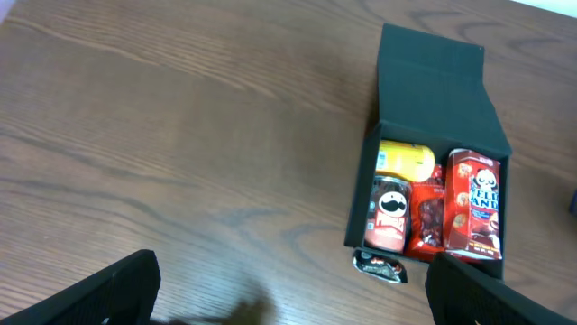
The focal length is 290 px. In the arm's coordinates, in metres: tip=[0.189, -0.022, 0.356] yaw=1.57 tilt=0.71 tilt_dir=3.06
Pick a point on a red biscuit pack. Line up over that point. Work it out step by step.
Red biscuit pack: pixel (471, 242)
Spot straight below the gripper: (270, 244)
Offset right in the image: about 0.262 m
Offset up in the image: about 0.006 m
Image right, in the arm's axes = (cos(yaw), sin(yaw)) = (cos(1.57), sin(1.57)) = (0.001, 1.000)
Image up, in the arm's axes = (-sin(yaw), cos(yaw)) = (-1.000, 0.001)
Move = offset right * image right + offset up * image up = 0.262 * (0.001, 1.000) + 0.006 * (-1.000, 0.001) = (-0.006, 0.262) m
Goal = tip + move = (0.189, -0.022) + (-0.006, 0.262) = (0.183, 0.240) m
Length of the move = sqrt((-0.006)^2 + 0.262^2) = 0.262 m
Lined up to begin with (within 0.02 m)? 0.262 >= 0.02, so no
